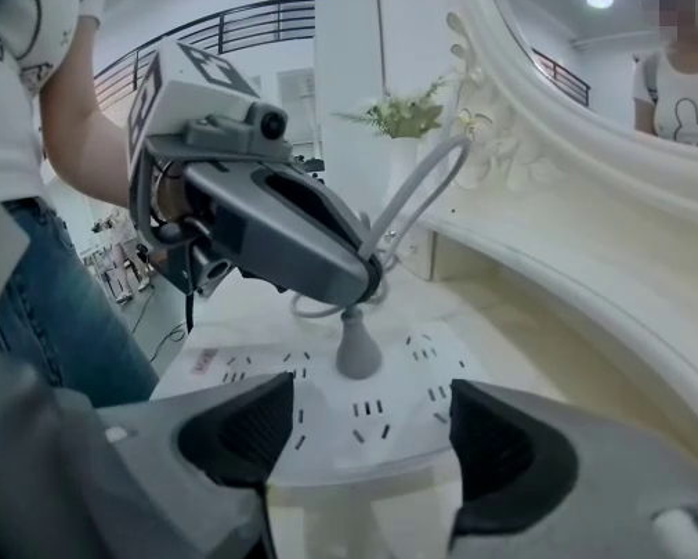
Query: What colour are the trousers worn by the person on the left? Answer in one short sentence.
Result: The trousers are blue.
Query: Estimate how far from the lens the white plastic power strip at (343, 406) is. [inches] Leave out the unit.
Result: 4.3
Query: If I'm looking through this camera, how far away is pixel (498, 330)? [inches] Leave out the unit.
Result: 6.6
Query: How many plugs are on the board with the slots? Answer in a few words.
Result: Just one plug.
Query: I'm trying to tell which is farther from the camera, pixel (550, 291) or pixel (460, 350).
Result: pixel (460, 350)
Query: what depth is pixel (557, 364) at
[inches] Leave out the unit.
Result: 4.6
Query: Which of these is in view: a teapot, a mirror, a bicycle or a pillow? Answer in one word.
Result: Mirror
